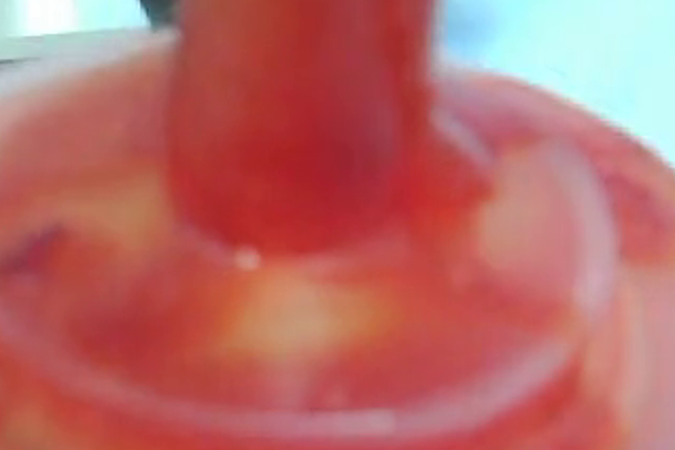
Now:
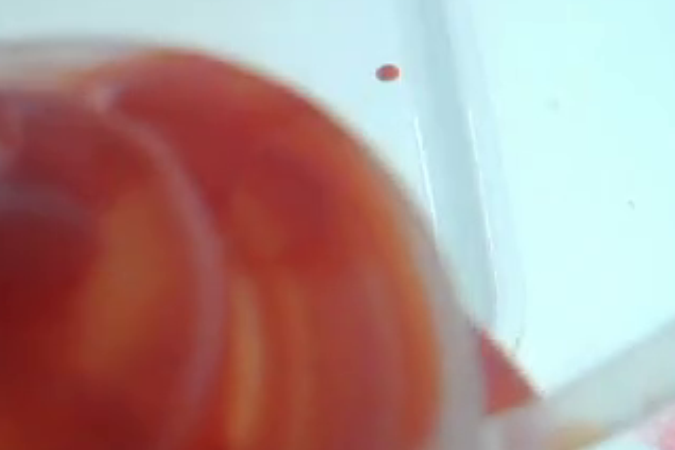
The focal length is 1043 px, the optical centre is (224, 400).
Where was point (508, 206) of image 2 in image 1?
out of view
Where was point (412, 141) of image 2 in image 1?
out of view
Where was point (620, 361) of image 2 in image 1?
out of view
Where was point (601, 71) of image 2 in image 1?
out of view
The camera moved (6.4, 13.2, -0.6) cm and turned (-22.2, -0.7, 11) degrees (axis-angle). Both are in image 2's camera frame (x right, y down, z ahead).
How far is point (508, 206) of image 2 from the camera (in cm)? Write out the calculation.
Same point in image 1: out of view, so can't triangulate
Depth by eye ≈ 26.7 cm
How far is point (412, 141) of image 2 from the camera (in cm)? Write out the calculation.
Same point in image 1: out of view, so can't triangulate
Depth by eye ≈ 28.6 cm
